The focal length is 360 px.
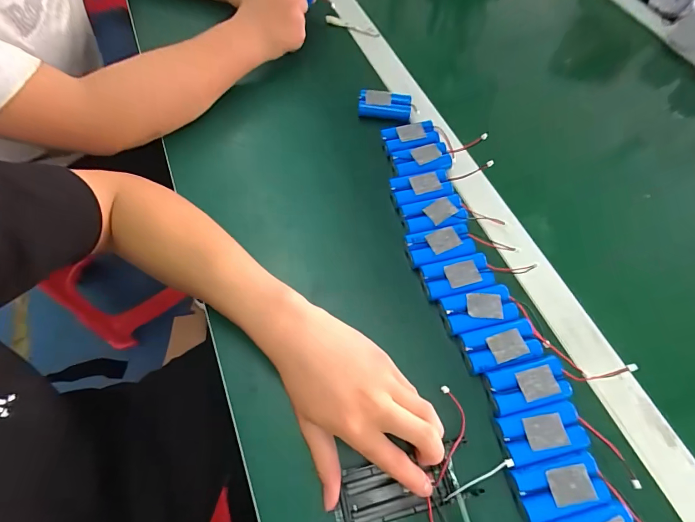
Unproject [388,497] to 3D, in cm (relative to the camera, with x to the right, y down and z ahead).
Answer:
(3.1, 17.9, 27.1)

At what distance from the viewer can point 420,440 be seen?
0.247 m

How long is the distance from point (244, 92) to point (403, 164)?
0.791ft

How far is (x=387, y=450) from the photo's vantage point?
0.251 metres

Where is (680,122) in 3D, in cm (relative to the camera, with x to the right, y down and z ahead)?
(53.5, -22.2, 57.4)

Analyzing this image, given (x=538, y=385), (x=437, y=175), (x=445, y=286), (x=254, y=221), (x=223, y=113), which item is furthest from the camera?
(x=254, y=221)

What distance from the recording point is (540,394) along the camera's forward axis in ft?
0.970

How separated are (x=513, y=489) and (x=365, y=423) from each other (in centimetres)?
13.3

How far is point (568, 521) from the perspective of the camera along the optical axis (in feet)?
0.854

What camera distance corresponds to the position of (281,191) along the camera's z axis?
1.831ft

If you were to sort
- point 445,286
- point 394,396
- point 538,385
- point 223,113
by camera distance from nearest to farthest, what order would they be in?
point 394,396, point 538,385, point 445,286, point 223,113

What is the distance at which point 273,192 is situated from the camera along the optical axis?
564mm

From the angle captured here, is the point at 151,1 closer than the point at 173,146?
No

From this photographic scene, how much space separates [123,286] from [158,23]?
0.757 meters

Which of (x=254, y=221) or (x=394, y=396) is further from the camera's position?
(x=254, y=221)

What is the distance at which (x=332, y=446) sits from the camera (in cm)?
27.6

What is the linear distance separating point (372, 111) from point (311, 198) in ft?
0.530

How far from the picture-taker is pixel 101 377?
47.8cm

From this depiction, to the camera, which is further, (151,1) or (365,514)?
(151,1)

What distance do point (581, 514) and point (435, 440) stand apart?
5.09 inches

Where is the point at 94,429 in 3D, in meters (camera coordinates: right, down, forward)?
(-0.227, 0.151, 0.320)

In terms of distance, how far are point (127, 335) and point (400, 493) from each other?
3.231 ft

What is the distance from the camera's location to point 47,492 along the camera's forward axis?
0.262m
